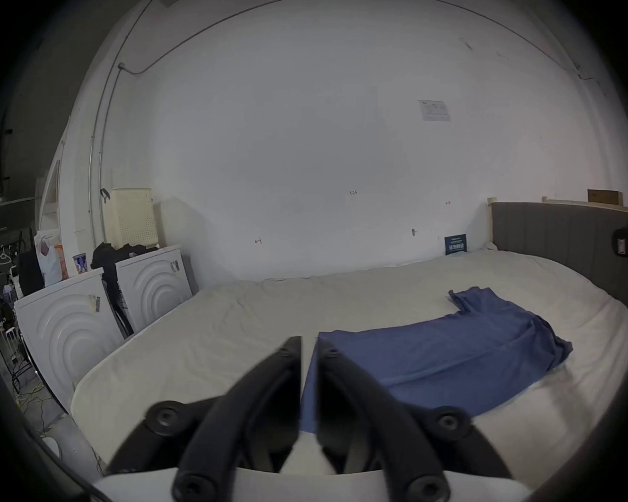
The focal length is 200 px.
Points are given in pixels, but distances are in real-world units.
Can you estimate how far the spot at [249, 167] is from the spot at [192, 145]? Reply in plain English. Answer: From the spot at [192, 145] to the spot at [249, 167] it is 57.5 centimetres.
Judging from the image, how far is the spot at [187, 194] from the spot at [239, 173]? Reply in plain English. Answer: The estimated distance from the spot at [239, 173] to the spot at [187, 194] is 47.7 centimetres.
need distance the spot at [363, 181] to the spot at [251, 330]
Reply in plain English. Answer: The spot at [363, 181] and the spot at [251, 330] are 97.5 centimetres apart.
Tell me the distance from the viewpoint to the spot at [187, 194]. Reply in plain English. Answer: By my estimate, the spot at [187, 194] is 125.3 centimetres from the camera.
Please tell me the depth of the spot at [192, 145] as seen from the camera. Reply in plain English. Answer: The spot at [192, 145] appears at a camera distance of 117.3 centimetres.
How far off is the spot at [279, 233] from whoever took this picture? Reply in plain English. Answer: The camera sees the spot at [279, 233] at a depth of 121.7 centimetres.
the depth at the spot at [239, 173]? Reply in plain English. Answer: The estimated depth of the spot at [239, 173] from the camera is 117.6 centimetres.
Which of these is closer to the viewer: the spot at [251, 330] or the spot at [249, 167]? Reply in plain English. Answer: In the comparison between the spot at [251, 330] and the spot at [249, 167], the closer to the camera is the spot at [251, 330].
